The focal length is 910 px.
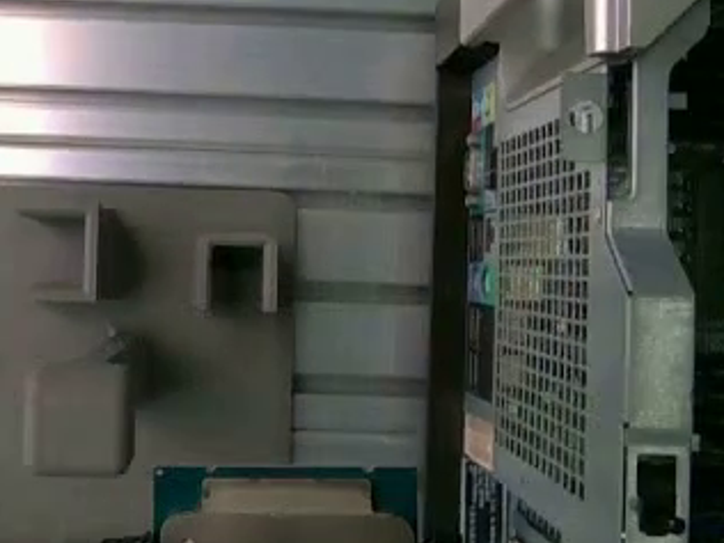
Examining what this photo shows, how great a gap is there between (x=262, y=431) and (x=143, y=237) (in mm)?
97

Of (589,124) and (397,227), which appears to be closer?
(589,124)

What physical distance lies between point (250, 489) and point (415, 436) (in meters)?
0.250

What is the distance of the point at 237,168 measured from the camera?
0.392 m

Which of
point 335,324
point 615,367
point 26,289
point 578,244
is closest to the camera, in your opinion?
point 615,367

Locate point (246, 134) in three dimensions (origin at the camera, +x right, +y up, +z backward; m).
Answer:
(-0.051, 0.060, -0.393)

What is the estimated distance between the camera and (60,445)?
0.240 m

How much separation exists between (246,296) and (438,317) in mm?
80

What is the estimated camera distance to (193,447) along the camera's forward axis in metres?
0.385

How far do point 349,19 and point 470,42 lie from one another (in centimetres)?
7.7

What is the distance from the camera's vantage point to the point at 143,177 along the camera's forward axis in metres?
0.386

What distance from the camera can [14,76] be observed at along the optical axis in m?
0.377

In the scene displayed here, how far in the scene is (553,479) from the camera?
288 millimetres

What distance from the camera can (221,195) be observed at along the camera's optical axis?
386 millimetres

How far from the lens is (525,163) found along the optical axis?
1.050ft

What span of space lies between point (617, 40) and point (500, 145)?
0.107m

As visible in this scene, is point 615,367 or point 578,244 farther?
point 578,244

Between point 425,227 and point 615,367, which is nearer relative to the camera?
point 615,367

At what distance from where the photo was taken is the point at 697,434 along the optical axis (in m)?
0.400

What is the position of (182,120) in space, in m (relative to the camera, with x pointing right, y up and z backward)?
(-0.078, 0.066, -0.389)

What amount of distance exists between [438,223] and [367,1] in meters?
0.104

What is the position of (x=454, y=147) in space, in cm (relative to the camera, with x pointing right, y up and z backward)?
(3.8, 5.2, -38.6)

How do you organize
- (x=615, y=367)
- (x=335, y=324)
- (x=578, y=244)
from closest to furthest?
(x=615, y=367)
(x=578, y=244)
(x=335, y=324)
